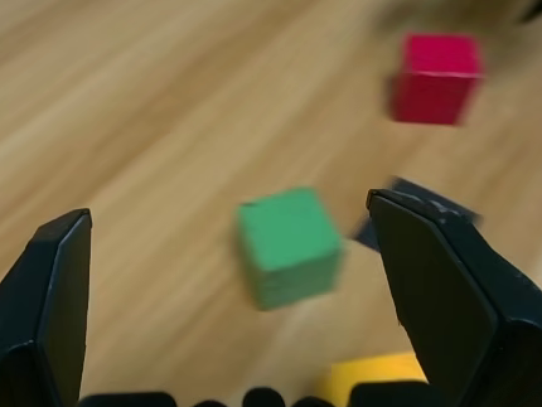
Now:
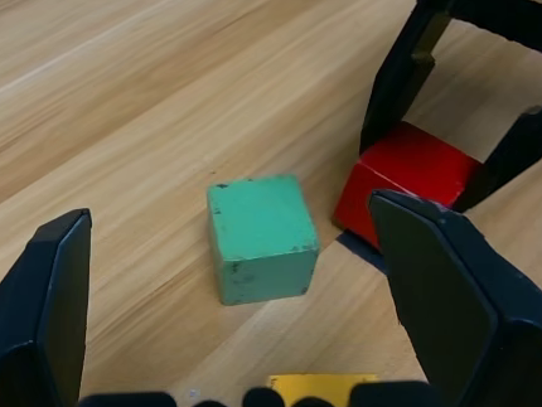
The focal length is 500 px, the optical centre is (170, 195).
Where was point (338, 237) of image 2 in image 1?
[359, 238]
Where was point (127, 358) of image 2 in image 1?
[182, 371]
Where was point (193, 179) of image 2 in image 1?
[213, 199]
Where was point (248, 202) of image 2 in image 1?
[274, 215]
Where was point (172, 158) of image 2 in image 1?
[190, 182]
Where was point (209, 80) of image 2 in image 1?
[212, 105]
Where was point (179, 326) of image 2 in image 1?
[224, 336]
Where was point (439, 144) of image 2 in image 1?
moved
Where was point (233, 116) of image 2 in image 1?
[240, 137]
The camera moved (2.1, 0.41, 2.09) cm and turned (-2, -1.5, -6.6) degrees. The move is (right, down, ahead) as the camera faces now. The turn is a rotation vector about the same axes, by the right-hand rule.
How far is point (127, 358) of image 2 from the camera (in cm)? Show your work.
In image 1: (182, 371)
Lens distortion: small
Without the rotation = (182, 371) rotated by (2, 1.5, 6.6) degrees = (176, 353)
Parallax in x = 176 - 127 = 49 px
Pixels from centre = 176 - 170 = 6 px
Depth = (focal length * move right - pixels from centre * move ahead) / parallax = (500 * 2.1 - 6 * 2.09) / 49 = (1050 - 12.54) / 49 = 1037.46 / 49 = 21.2 cm
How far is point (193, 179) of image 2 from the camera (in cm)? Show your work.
In image 1: (213, 199)
Lens distortion: small
Without the rotation = (213, 199) rotated by (2, 1.5, 6.6) degrees = (226, 187)
Parallax in x = 226 - 193 = 33 px
Pixels from centre = 226 - 170 = 56 px
Depth = (focal length * move right - pixels from centre * move ahead) / parallax = (500 * 2.1 - 56 * 2.09) / 33 = (1050 - 117.04) / 33 = 932.96 / 33 = 28.3 cm
